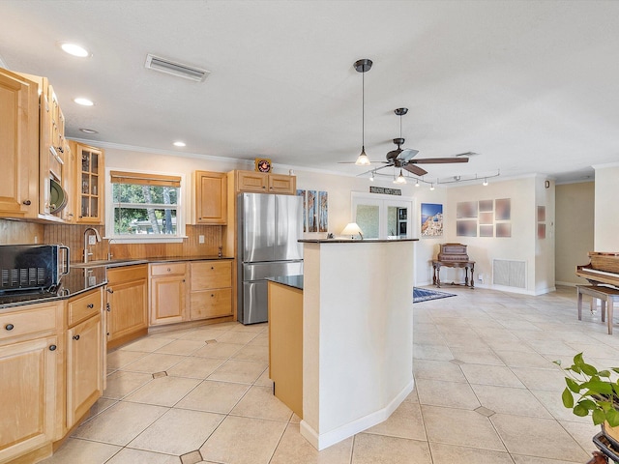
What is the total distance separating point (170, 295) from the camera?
4.04 metres

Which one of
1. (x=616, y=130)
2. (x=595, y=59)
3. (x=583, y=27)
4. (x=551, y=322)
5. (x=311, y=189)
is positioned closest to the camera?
(x=583, y=27)

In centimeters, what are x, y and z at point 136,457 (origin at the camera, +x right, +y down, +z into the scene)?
(-98, 128, 178)

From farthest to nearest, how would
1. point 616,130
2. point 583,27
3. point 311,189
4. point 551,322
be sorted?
point 311,189 > point 551,322 > point 616,130 > point 583,27

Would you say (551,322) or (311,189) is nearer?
(551,322)

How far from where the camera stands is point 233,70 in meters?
2.31

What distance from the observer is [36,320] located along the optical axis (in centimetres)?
170

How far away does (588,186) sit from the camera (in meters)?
6.88

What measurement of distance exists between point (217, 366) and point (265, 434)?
3.85ft

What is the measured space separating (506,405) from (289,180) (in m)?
3.77

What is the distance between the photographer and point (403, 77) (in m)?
2.40

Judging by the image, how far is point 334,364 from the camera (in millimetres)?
1887

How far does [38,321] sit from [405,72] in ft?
9.25

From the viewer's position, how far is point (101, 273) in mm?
2551

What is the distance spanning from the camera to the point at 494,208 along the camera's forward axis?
6.94 meters

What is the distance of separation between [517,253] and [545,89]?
4.90 m

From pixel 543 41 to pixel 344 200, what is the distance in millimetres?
4460

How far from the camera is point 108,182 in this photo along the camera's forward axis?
4148 mm

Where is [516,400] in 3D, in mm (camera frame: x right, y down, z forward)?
(1567, 1274, 2365)

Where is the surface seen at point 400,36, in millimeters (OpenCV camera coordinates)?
(554, -1187, 1898)

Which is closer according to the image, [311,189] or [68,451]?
[68,451]

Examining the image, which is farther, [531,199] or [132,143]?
[531,199]

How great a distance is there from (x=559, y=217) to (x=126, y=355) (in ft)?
29.1
